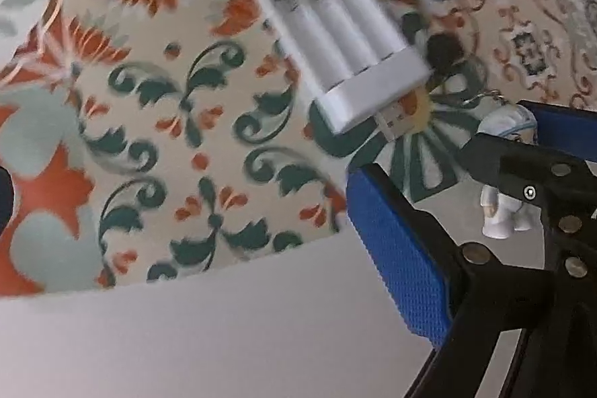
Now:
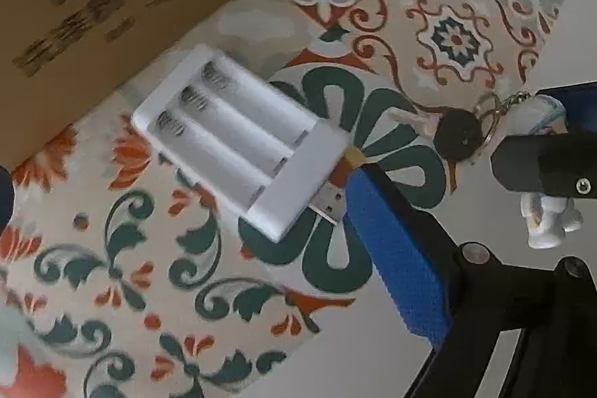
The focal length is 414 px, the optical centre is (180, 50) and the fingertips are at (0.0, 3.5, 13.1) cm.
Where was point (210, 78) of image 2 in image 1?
out of view
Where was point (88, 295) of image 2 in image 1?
[151, 117]
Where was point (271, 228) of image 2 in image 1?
[336, 120]
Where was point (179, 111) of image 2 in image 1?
out of view
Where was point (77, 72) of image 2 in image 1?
out of view
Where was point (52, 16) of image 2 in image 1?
out of view
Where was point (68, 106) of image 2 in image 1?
out of view
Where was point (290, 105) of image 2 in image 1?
[390, 27]
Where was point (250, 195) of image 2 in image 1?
[332, 82]
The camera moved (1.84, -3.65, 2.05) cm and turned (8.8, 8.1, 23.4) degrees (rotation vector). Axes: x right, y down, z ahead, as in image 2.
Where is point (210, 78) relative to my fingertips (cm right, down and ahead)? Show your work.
Match in image 1: out of view, so can't triangulate
Depth by eye ≈ 16.9 cm
Right of the camera = (x − centre x) × depth ÷ focal length = (210 − 180) × 16.9 ÷ 414 = 1.2 cm
Down from the camera = (y − centre y) × depth ÷ focal length = (78 − 50) × 16.9 ÷ 414 = 1.1 cm
Offset = (right, down, depth) − fingertips = (1.2, 1.1, 16.9) − (0.0, 3.5, 13.1) = (1.2, -2.4, 3.8) cm
Between the fingers? no
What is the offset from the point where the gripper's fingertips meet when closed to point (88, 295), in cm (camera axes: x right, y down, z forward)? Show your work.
Match in image 1: (151, 117)
Lens distortion: too large to triangulate
Depth by eye ≈ 13.7 cm
Right of the camera ≈ -3.5 cm
Down from the camera ≈ 9.5 cm
Offset = (right, down, depth) − fingertips = (-3.5, 9.5, 13.7) − (0.0, 3.5, 13.1) = (-3.5, 6.0, 0.6) cm
Between the fingers? no
